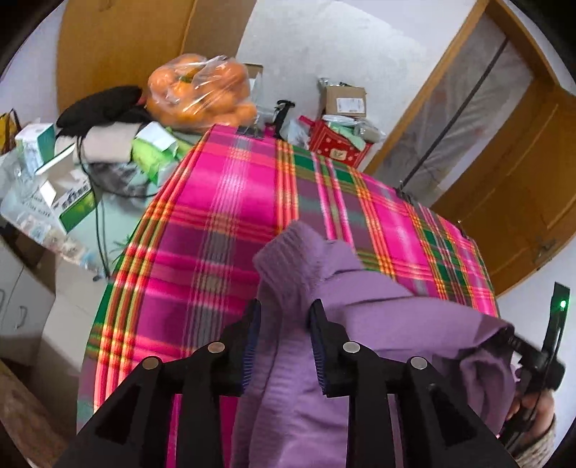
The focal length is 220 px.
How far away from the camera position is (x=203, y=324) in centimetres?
16.3

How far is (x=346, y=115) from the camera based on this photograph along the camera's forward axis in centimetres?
88.1

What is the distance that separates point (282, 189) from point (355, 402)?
0.268m

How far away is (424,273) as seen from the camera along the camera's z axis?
11.99 inches

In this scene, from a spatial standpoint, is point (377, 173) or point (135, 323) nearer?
point (135, 323)

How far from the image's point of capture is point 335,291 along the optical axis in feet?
0.514

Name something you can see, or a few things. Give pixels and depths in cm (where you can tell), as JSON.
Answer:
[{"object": "pink-and-green plaid table cloth", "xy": [216, 230], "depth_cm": 21.7}, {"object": "purple sweater", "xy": [378, 309], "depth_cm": 16.8}, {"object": "red box", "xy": [337, 148], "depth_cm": 92.0}, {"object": "wooden door", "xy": [522, 201]}]

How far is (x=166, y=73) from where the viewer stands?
359 millimetres

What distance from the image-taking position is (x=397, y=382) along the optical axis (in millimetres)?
62

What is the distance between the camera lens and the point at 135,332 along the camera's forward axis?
13.7 centimetres

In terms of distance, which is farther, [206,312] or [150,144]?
[150,144]

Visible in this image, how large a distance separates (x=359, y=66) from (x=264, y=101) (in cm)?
55.4

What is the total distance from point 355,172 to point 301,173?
0.129 m

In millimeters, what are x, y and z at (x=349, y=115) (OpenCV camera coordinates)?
(293, -619, 880)

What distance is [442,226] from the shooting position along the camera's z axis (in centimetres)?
43.3

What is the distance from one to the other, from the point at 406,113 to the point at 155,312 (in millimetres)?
1338

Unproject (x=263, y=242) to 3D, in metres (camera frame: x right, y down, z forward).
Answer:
(-0.024, -0.005, 0.230)

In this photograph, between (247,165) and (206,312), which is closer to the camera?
(206,312)
